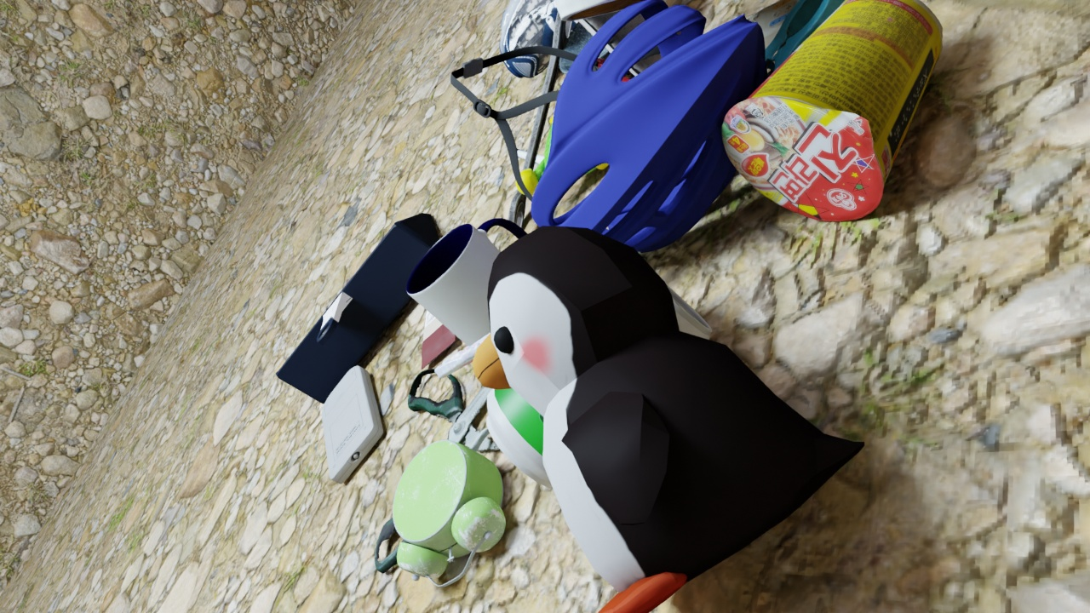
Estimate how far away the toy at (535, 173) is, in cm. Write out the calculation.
Endpoints: (606, 56), (524, 196)
True size ≈ 15.2 cm
Apparent size = √((606 - 524)² + (196 - 56)²) = 162 px
Focal length ≈ 780 px
Distance = focal length · true size / apparent size = 780 · 15.2 / 162 = 73.2 cm
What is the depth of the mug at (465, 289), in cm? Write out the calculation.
Endpoints: (517, 225), (436, 319)
True size ≈ 10.7 cm
Apparent size = √((517 - 436)² + (319 - 225)²) = 124 px
Distance = focal length · true size / apparent size = 780 · 10.7 / 124 = 67.3 cm
